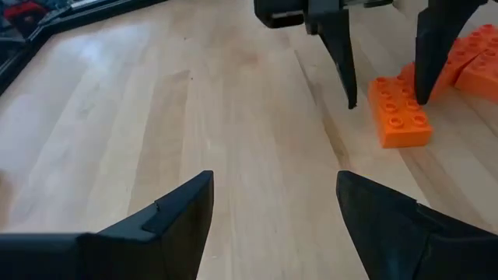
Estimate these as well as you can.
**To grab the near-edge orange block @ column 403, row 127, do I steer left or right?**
Right, judging by the image.

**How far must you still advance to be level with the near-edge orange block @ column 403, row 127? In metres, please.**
Roughly 0.088 metres ahead of the tips.

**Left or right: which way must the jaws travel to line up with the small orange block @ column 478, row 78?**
From what I can see, right.

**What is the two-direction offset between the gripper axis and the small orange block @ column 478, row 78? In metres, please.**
Shift 0.177 metres right and 0.034 metres up.

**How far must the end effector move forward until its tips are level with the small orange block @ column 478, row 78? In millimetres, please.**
The small orange block @ column 478, row 78: 116 millimetres.

